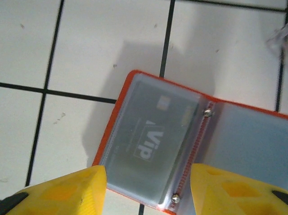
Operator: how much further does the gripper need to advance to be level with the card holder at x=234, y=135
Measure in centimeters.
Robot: 4.3 centimeters more.
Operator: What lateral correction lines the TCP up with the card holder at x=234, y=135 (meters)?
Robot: Approximately 0.066 meters right.
